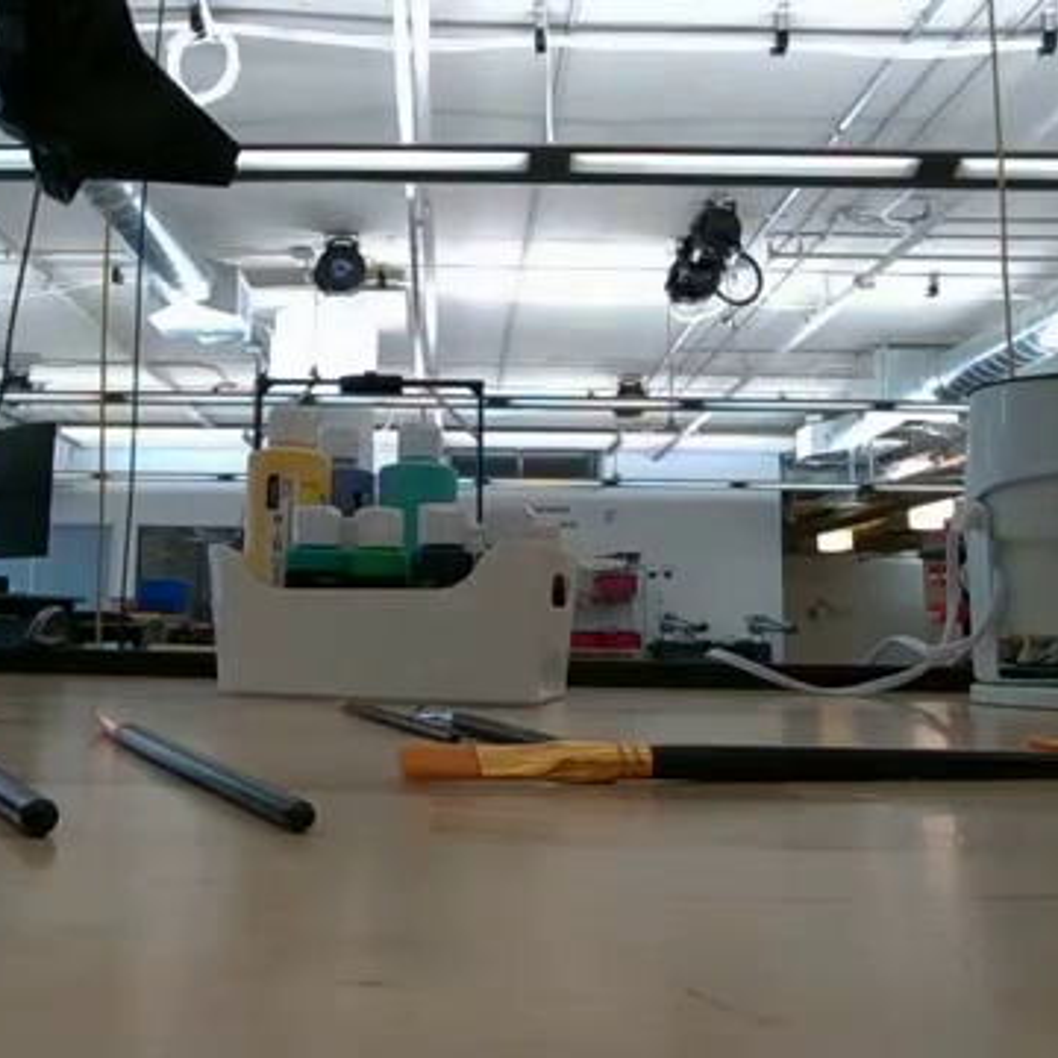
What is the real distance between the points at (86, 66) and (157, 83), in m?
0.03
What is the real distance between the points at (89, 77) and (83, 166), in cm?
5.4
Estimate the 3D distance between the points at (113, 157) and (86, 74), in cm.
5.1
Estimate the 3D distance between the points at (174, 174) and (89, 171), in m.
0.04
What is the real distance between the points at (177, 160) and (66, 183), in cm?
7.3
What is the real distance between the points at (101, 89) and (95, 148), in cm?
4.4
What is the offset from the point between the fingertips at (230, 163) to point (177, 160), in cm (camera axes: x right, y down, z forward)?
-2.6, -0.3, 0.5
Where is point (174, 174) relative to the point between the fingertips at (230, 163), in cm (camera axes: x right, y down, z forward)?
-2.7, 0.4, 0.5
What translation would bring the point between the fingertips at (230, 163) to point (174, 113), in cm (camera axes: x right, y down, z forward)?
-1.9, -1.1, -2.8
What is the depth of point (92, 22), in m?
0.39
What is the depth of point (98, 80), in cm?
40.9
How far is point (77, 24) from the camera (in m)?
0.39
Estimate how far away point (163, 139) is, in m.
0.42
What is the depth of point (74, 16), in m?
0.39
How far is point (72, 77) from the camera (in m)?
0.39
